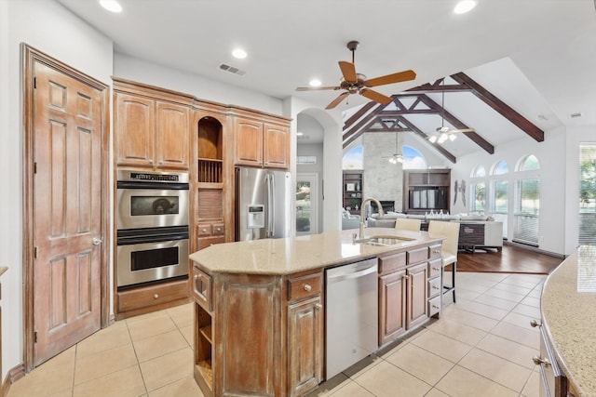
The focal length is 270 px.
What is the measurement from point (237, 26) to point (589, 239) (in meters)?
7.97

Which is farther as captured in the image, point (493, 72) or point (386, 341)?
point (493, 72)

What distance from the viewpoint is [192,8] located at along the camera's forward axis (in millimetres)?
2389

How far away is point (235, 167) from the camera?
12.3ft

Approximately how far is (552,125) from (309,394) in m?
7.72

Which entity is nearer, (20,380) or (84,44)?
(20,380)

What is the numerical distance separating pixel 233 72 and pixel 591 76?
4874 millimetres

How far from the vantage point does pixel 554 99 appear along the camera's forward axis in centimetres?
448

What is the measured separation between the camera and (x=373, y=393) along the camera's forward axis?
73.2 inches

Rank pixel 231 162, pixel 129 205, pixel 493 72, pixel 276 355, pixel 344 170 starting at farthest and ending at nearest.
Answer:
pixel 344 170 > pixel 493 72 > pixel 231 162 > pixel 129 205 > pixel 276 355

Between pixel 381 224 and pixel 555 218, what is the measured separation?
3819 mm

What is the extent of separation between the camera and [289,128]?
443cm

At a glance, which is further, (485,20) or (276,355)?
(485,20)

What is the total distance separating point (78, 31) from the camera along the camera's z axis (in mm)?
2482

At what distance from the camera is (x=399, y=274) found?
7.81ft

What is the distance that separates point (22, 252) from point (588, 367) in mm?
3093

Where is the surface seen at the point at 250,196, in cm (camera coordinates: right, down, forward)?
(-67, -3, 378)

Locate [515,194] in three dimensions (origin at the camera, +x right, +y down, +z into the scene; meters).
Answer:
(6.18, -0.11, 7.64)

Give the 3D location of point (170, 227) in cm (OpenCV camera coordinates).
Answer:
(-150, 34, 318)

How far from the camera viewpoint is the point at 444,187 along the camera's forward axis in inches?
457

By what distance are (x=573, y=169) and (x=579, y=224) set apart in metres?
1.19

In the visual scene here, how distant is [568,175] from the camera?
5.86 meters

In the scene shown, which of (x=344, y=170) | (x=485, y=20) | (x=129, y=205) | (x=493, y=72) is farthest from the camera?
(x=344, y=170)
